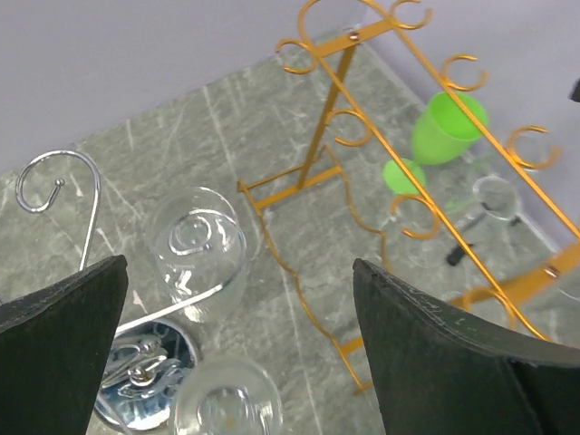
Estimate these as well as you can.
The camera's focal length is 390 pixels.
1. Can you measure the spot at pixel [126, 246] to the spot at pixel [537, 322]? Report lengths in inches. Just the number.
25.0
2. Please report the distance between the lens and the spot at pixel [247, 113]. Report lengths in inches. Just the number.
27.3
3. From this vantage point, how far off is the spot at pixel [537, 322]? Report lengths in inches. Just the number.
24.7
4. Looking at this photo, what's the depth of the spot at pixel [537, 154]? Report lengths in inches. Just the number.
26.8
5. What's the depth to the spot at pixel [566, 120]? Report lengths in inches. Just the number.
24.4
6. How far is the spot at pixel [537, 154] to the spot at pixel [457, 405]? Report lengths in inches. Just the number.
28.6
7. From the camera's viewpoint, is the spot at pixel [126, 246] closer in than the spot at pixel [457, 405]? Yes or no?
no
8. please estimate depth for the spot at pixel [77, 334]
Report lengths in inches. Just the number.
4.1
